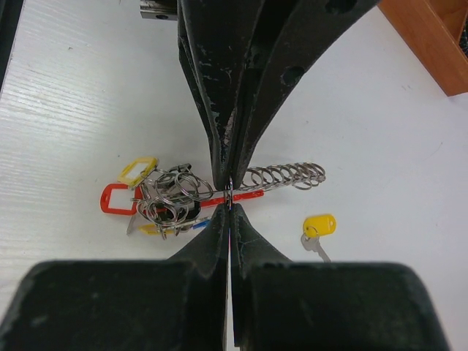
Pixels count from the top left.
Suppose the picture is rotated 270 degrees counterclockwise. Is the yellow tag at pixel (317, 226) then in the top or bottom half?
Bottom
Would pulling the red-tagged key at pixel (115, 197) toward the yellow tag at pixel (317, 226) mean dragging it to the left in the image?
No
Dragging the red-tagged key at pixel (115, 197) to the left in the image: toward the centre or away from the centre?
Away from the centre
